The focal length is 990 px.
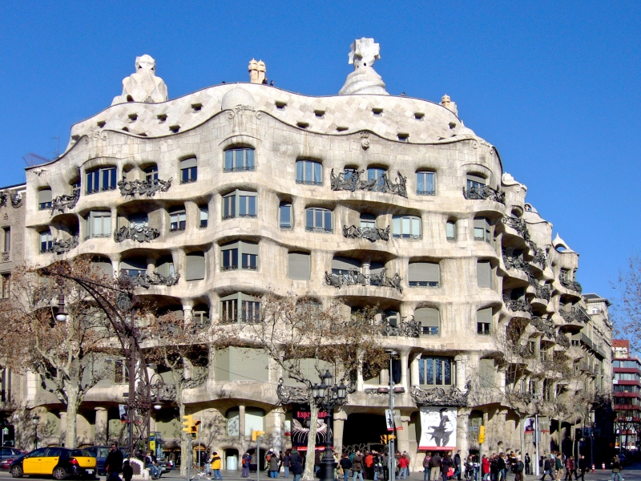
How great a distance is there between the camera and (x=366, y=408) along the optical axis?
57.3 meters

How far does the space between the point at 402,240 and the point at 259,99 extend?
12988 mm

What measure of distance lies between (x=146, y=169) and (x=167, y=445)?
16.7 meters

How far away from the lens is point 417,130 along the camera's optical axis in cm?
6562

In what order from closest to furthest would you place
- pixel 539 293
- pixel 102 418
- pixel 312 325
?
pixel 312 325
pixel 102 418
pixel 539 293

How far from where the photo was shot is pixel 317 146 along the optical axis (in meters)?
59.9

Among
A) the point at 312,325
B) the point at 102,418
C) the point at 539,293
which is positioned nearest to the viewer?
the point at 312,325

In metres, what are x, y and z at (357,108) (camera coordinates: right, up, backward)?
(2.47, 8.74, -65.50)

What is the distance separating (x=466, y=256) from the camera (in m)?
60.5

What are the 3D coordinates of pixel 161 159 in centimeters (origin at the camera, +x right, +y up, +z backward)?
(-966, 494, -6003)

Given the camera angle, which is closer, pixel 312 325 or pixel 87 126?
pixel 312 325

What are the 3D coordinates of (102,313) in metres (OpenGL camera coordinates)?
(-12.08, -4.03, -54.84)

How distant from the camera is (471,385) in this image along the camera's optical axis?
59.4 metres

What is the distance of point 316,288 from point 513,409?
589 inches

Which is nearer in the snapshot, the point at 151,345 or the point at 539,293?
the point at 151,345

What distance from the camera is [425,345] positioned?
59250 millimetres

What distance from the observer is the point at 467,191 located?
6150 centimetres

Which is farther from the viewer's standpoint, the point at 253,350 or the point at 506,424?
the point at 506,424

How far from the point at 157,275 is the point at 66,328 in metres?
7.47

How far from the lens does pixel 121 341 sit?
3950cm

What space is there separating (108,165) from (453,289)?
22429 millimetres

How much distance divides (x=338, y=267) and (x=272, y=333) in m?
12.3

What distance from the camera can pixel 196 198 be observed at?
2291 inches
